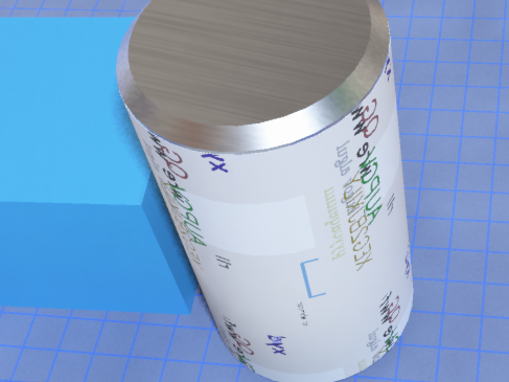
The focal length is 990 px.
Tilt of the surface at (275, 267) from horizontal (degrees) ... 90
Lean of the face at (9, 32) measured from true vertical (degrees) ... 90
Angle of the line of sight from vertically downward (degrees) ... 39
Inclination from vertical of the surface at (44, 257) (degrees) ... 0
